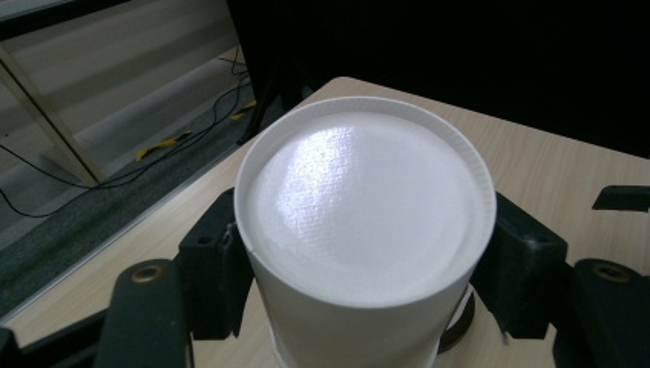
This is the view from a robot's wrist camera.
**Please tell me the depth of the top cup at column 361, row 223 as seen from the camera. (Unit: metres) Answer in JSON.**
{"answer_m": 0.074}

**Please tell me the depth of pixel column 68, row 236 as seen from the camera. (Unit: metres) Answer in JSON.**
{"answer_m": 1.276}

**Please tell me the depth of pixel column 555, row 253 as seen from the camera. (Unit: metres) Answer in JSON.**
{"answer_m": 0.065}

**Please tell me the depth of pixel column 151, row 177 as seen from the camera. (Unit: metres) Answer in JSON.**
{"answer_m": 1.496}

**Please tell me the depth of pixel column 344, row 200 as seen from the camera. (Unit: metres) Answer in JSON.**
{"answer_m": 0.077}

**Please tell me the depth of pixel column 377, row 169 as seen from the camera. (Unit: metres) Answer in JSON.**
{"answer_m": 0.082}

